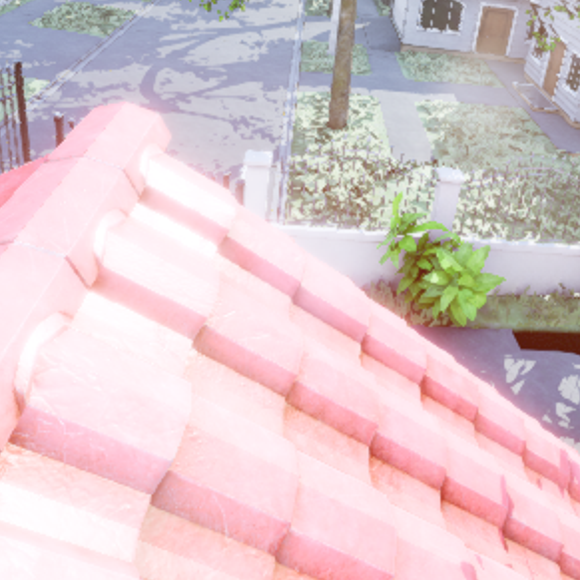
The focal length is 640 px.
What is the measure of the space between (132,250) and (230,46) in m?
24.7

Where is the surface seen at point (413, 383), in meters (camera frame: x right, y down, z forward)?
(0.58, 0.42, 2.99)

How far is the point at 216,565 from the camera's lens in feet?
5.71

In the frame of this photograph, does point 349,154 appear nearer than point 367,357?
No

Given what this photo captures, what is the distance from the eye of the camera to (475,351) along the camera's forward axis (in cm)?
1086

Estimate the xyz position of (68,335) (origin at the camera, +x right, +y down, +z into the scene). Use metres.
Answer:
(-0.55, 0.10, 1.81)

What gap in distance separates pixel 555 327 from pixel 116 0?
2587 centimetres

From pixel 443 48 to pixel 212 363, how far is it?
89.6 ft

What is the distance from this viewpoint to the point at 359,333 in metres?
2.87

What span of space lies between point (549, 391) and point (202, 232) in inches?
355

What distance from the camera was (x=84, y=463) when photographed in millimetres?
1660

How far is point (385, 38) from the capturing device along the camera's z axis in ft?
89.0

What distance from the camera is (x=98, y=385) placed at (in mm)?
1740

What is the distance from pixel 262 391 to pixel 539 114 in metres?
21.4

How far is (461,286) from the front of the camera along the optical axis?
10.4 metres

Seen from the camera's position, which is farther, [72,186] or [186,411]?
[72,186]

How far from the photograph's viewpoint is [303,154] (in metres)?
17.0

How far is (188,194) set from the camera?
2.61m

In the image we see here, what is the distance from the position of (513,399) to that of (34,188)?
9.15m

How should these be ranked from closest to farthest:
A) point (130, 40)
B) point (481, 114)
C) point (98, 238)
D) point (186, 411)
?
point (186, 411) < point (98, 238) < point (481, 114) < point (130, 40)

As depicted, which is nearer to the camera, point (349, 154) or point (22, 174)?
point (22, 174)

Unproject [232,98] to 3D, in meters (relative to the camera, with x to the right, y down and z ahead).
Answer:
(-1.80, -6.08, 20.06)

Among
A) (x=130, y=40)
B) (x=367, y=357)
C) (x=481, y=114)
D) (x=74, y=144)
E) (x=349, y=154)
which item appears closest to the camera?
(x=74, y=144)
